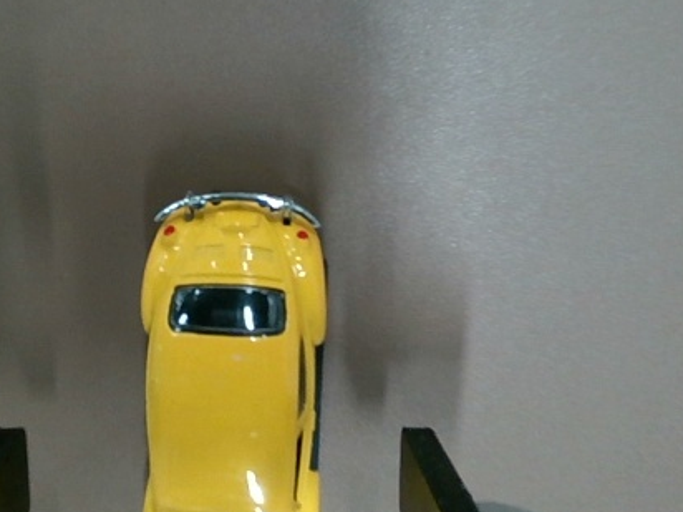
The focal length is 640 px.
Horizontal and vertical move so the jaws point at the car at pixel (234, 295)? Reply in plain English.
Answer: The planar move that aligns the end effector with the car at pixel (234, 295) is 0.6 centimeters right and 4.2 centimeters up.
